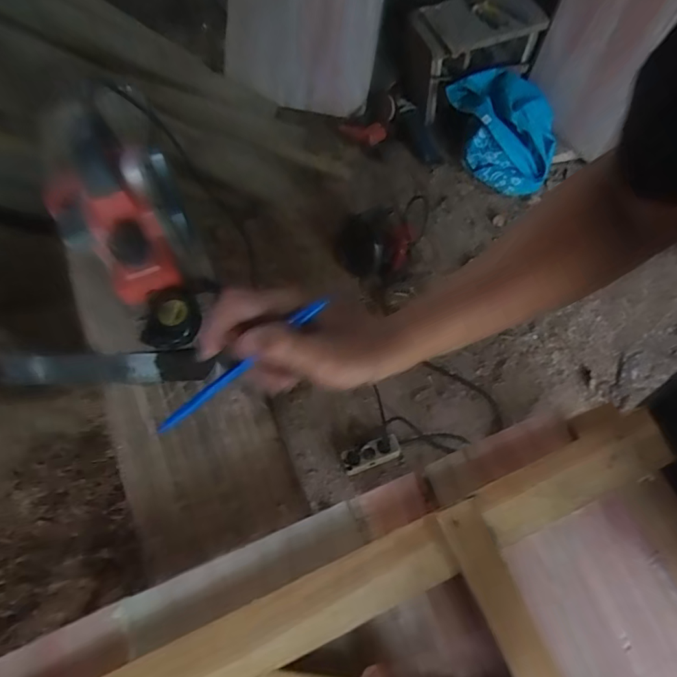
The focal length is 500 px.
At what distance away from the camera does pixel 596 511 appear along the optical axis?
46.9 centimetres

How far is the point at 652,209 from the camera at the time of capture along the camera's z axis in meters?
0.383

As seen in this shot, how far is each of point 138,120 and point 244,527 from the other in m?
0.680

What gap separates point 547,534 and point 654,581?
0.104 metres

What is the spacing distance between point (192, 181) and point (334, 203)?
467 mm

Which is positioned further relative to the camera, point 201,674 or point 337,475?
point 337,475

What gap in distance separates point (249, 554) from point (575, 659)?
11.78 inches

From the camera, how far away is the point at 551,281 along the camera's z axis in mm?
406

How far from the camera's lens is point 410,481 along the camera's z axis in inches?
19.70

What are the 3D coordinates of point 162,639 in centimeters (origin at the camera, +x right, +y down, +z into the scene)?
(-15.5, 26.5, 44.2)

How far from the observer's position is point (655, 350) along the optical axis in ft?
4.641

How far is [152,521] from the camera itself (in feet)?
1.814

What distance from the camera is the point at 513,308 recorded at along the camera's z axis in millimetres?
408

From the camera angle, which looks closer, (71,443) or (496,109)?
(71,443)

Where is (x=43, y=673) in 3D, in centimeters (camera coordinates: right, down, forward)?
(-25.6, 29.1, 43.7)

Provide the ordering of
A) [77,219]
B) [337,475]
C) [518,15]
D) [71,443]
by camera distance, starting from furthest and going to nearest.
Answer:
[518,15]
[337,475]
[71,443]
[77,219]

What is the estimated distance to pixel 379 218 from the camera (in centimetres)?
152.2

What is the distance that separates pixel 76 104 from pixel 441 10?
1272mm

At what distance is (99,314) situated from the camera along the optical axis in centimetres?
67.0

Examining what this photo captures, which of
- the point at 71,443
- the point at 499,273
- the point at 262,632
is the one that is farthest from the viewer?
the point at 71,443

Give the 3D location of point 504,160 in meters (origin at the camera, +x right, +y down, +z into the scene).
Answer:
(0.524, -0.561, 1.587)

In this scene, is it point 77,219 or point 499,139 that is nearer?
point 77,219

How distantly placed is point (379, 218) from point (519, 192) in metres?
0.477
